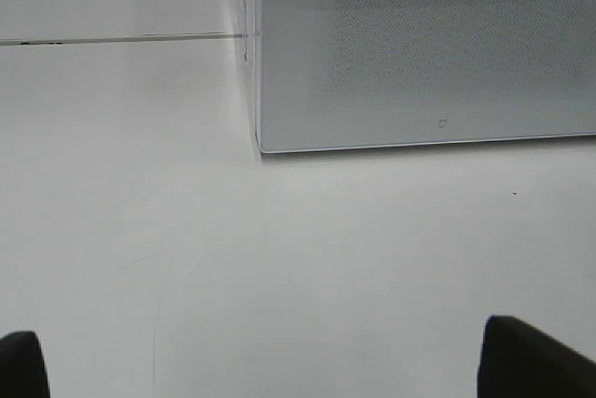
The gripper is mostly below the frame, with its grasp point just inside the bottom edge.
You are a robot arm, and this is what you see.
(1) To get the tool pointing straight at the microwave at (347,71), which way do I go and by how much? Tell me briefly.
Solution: Approximately 8cm right and 4cm up.
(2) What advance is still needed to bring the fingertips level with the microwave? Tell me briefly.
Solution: Approximately 39cm.
